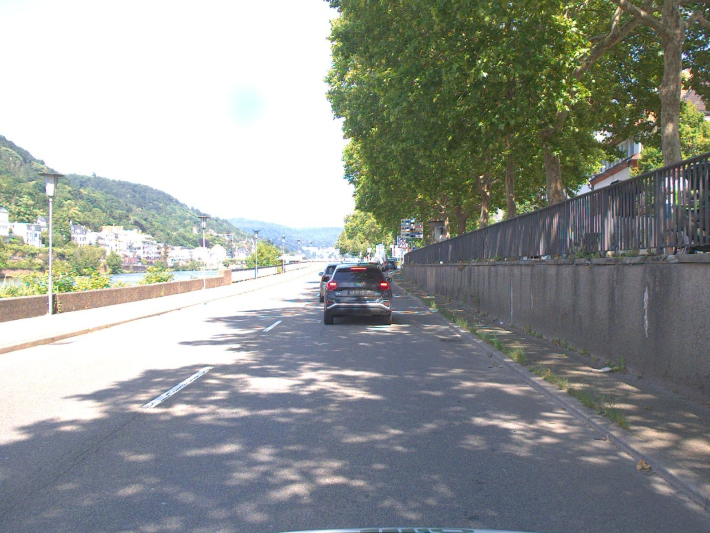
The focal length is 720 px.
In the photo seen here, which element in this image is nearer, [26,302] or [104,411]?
[104,411]

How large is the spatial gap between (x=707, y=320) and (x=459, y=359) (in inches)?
203

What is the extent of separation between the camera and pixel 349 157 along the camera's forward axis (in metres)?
63.5

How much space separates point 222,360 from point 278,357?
0.95 meters

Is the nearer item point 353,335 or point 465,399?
point 465,399

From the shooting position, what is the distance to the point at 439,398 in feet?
27.2

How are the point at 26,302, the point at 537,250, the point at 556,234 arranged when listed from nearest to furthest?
1. the point at 556,234
2. the point at 537,250
3. the point at 26,302

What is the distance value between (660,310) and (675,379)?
2.70ft

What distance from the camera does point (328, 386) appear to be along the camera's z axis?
9.11m

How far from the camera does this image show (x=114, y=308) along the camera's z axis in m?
27.0

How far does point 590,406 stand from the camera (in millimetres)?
7230

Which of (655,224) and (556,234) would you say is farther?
(556,234)

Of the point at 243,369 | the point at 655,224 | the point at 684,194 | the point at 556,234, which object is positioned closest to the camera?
the point at 684,194

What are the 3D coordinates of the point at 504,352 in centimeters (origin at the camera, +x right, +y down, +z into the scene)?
(244, 134, 1163)

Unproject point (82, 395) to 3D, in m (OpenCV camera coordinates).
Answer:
(-3.31, 1.50, 8.82)

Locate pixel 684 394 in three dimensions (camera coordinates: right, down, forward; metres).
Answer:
(3.51, 1.29, 7.51)

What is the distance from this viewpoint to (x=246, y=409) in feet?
25.4

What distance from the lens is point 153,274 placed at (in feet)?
124

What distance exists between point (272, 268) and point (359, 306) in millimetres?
61165

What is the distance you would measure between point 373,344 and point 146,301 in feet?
65.8

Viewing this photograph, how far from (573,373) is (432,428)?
3295 millimetres

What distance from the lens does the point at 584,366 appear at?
990 cm

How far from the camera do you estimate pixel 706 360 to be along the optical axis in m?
7.12
